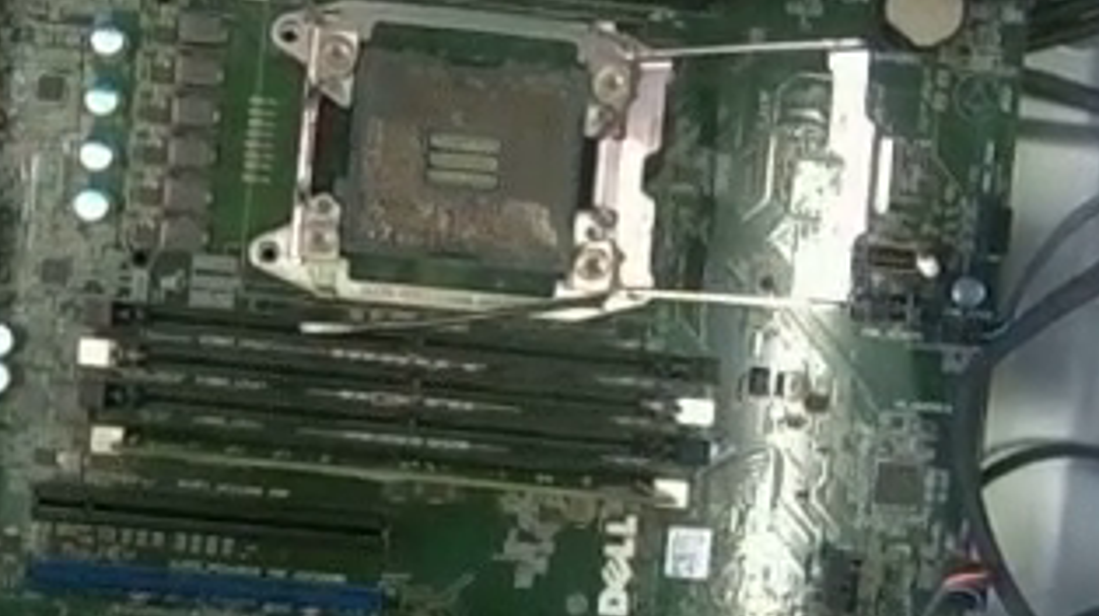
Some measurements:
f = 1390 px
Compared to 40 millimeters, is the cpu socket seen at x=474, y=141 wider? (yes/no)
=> Yes
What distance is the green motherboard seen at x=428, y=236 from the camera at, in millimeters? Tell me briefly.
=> It's 355 millimeters away.
